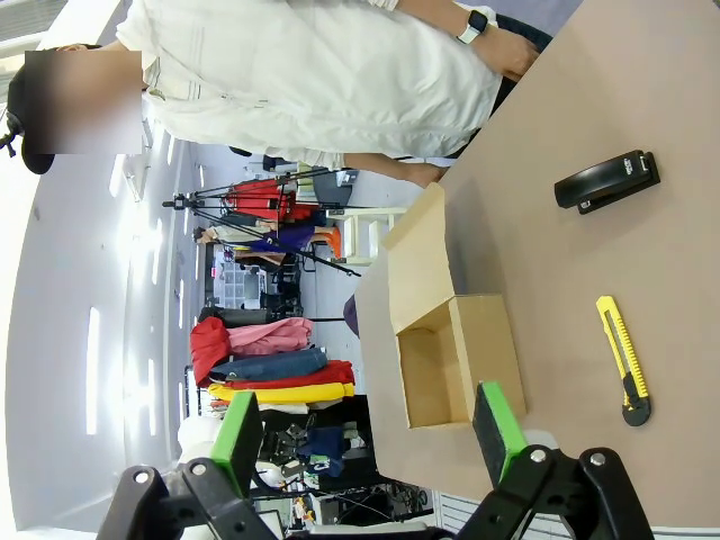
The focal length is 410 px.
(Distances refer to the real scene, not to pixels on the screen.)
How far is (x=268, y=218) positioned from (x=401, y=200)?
4.996ft

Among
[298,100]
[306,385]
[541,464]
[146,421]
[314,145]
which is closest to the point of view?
[541,464]

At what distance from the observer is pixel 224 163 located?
5.229 meters

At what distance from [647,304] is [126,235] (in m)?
4.911

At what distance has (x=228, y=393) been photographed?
1.983 meters

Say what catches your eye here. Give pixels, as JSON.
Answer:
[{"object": "box", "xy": [451, 356]}]

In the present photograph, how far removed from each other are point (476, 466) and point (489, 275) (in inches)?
13.17

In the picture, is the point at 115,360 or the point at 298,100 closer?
the point at 298,100

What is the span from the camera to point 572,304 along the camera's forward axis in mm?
449

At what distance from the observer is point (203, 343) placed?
6.990 ft

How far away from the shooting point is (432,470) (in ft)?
2.610

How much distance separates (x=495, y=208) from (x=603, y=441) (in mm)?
371

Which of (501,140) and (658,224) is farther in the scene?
(501,140)

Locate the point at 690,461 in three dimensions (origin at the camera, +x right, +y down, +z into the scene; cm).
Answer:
(31.7, 17.7, 26.7)

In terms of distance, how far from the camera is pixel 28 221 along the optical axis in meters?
1.978

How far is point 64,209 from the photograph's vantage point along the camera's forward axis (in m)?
2.563

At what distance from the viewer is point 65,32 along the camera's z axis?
2031 millimetres

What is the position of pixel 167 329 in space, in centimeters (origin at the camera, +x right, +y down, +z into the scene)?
(-295.6, 78.7, 570.4)
